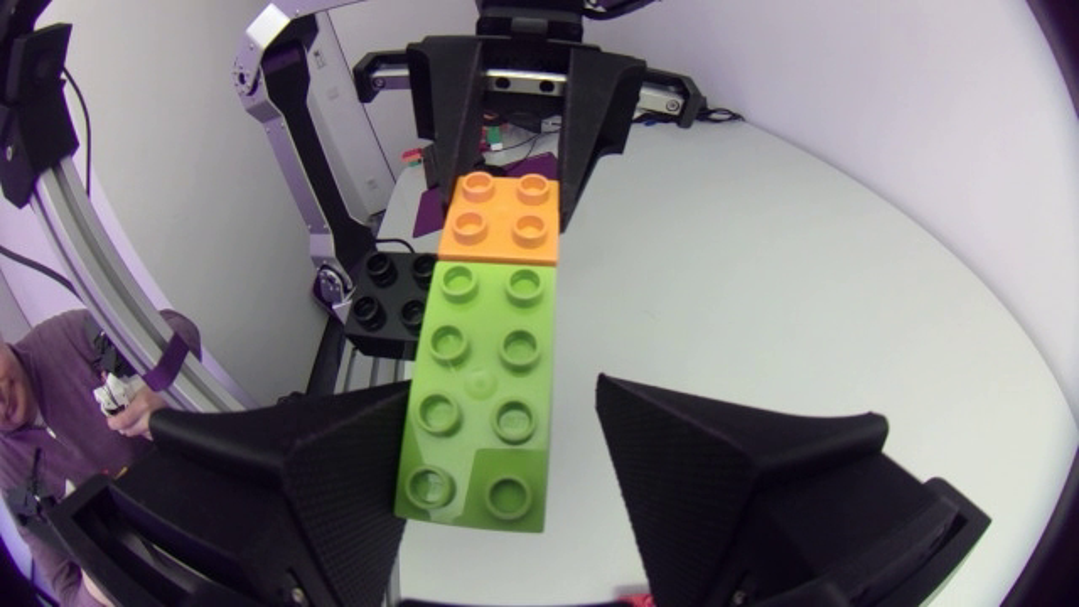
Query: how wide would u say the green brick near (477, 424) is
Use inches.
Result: 1.3 in
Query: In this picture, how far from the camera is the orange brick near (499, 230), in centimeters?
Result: 10.0 cm
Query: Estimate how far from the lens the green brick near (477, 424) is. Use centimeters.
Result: 8.1 cm
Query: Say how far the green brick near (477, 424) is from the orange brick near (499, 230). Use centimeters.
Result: 4.9 cm
